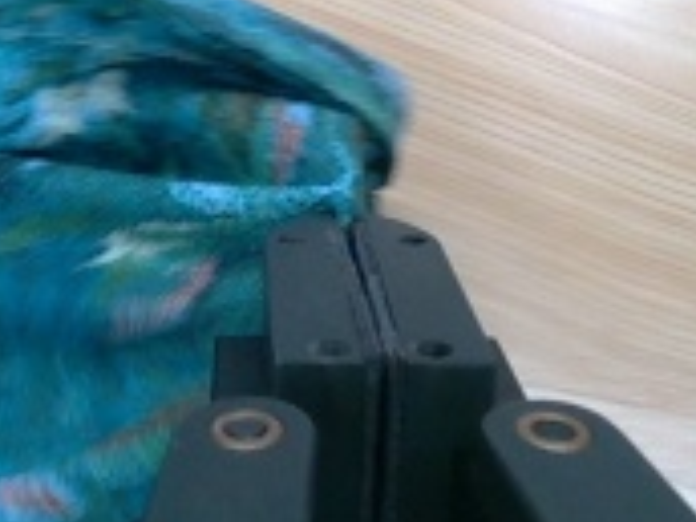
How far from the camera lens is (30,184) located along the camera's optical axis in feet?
0.585

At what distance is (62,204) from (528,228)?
10.0 cm

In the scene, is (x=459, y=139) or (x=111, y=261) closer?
(x=111, y=261)

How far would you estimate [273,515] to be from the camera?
6.3cm

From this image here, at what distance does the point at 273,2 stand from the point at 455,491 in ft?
0.541

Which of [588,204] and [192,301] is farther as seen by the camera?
[588,204]

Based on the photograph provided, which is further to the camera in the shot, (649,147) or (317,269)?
(649,147)

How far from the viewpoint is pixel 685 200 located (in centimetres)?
20.6

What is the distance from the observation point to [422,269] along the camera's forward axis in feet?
0.337

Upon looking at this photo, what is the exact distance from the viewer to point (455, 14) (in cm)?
22.5

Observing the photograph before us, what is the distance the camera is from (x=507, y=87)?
21.5cm

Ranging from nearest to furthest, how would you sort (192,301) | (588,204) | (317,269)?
(317,269), (192,301), (588,204)

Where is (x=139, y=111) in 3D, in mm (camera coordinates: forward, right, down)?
(182, -44, -32)

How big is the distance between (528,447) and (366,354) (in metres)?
0.018

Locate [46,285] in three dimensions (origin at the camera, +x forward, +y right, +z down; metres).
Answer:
(0.173, -0.061, 0.005)

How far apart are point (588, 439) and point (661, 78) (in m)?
0.168

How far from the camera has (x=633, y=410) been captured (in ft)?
0.592

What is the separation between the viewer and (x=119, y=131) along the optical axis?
182mm

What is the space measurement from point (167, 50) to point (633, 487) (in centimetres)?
14.5

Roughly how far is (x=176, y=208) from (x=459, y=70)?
0.082m

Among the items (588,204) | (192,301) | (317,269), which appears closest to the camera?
(317,269)

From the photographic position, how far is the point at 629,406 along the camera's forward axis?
0.593ft

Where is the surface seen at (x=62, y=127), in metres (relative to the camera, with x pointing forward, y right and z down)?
(0.181, -0.060, -0.028)
